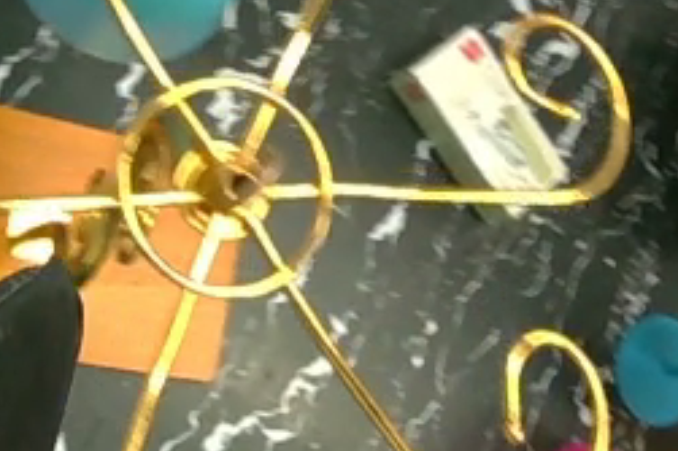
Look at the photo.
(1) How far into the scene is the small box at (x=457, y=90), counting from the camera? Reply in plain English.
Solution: Close to 64.2 cm.
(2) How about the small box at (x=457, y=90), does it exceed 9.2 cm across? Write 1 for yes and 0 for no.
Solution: 0
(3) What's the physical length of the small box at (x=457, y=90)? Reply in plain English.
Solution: Looks like 9.9 cm.
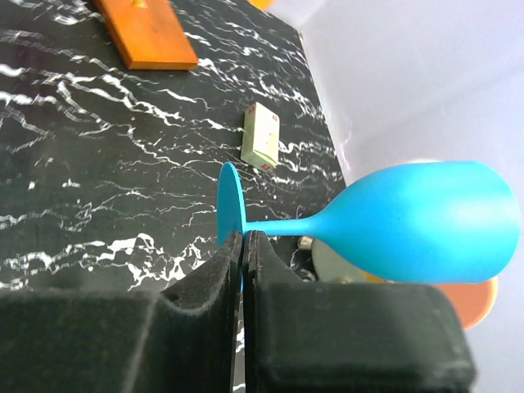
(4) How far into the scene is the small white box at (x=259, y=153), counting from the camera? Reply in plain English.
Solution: Close to 51.2 cm.
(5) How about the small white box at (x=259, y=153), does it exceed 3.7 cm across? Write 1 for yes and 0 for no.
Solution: 1
